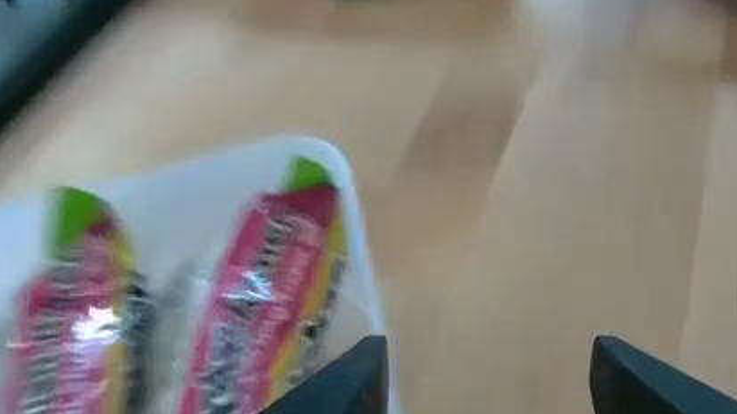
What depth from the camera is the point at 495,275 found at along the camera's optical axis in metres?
0.240

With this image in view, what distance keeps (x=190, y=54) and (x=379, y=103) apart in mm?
139

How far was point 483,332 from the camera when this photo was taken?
0.737ft

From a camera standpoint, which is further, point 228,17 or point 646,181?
point 228,17

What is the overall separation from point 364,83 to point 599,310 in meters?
0.187

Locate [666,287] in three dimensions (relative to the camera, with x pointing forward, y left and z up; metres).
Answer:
(0.219, -0.119, -0.032)

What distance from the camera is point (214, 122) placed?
34.2 centimetres

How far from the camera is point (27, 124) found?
0.374 metres

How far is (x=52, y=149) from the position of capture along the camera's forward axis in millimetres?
354

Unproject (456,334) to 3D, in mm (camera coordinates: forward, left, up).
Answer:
(227, -35, -51)

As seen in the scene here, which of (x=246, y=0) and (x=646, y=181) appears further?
(x=246, y=0)

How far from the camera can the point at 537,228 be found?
0.822 feet

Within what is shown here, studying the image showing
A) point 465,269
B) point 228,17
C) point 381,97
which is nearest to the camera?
point 465,269

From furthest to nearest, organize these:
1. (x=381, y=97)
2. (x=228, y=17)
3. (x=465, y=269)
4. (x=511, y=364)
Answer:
(x=228, y=17) > (x=381, y=97) > (x=465, y=269) > (x=511, y=364)

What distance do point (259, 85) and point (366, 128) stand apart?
0.081 m

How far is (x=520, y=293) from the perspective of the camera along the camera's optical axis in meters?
0.232

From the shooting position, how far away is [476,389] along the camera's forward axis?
0.690 ft

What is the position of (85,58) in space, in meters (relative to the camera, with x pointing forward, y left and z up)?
(0.410, 0.184, 0.096)

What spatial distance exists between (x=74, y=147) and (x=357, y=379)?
31.9 centimetres

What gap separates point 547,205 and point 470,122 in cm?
6.7

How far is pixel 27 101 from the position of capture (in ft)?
1.275

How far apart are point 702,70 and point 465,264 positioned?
0.169 meters

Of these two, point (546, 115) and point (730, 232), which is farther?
point (546, 115)
